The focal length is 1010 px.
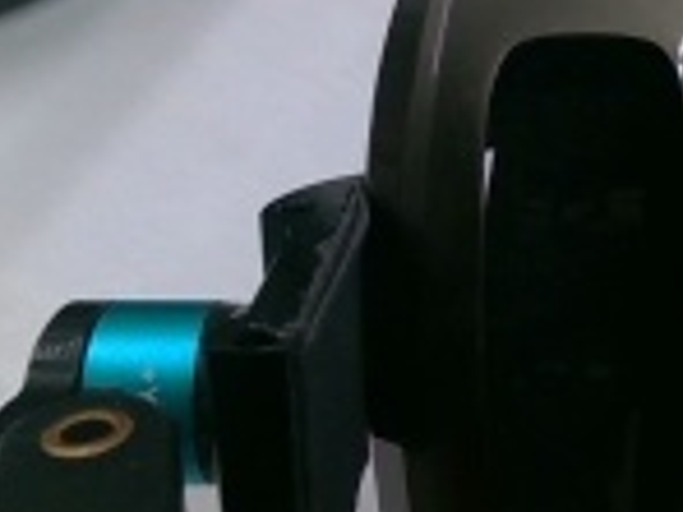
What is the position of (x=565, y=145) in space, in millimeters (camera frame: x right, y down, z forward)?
(19, -10, 84)

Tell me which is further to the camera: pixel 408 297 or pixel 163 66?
pixel 163 66

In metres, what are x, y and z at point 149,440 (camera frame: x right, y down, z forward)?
(-0.012, 0.012, 0.070)

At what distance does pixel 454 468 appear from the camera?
0.288 ft

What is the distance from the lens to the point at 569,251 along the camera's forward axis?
8.5 cm

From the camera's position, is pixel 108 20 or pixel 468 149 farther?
pixel 108 20

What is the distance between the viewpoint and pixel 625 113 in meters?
0.082

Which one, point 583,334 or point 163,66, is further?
point 163,66

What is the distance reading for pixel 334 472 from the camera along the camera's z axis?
0.080m

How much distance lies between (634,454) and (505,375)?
0.042 ft

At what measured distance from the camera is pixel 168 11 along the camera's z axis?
221mm

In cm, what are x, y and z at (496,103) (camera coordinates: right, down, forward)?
(1.3, -1.3, 8.4)

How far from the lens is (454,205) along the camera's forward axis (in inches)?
3.38

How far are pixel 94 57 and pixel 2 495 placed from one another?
170mm

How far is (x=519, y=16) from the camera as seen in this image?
3.27 inches

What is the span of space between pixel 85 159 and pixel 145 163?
0.013 metres

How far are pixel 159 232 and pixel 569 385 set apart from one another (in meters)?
0.133

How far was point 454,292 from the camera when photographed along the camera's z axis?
3.44 inches

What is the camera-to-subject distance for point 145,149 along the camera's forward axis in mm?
212
